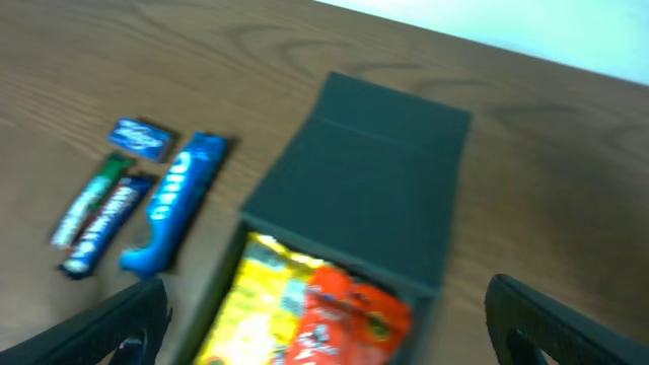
**Question:** If you swept your eyes down from the top edge of the picture, which of the blue Oreo packet at (136, 136) or the yellow packet at (254, 330) would you come to first?
1. the yellow packet
2. the blue Oreo packet
**Answer:** 2

**Question:** Scanning the photo from right to left, which object comes up first: the blue Oreo packet at (136, 136) or the yellow packet at (254, 330)?
1. the blue Oreo packet
2. the yellow packet
**Answer:** 2

**Question:** Reading the image from left to right, which do you come to first, the yellow packet at (254, 330) or the blue Oreo packet at (136, 136)?
1. the yellow packet
2. the blue Oreo packet
**Answer:** 2

**Question:** If you rotated this photo by 180 degrees, would the yellow packet at (254, 330) be the lower of the two, compared with the blue Oreo packet at (136, 136)?
1. yes
2. no
**Answer:** 2

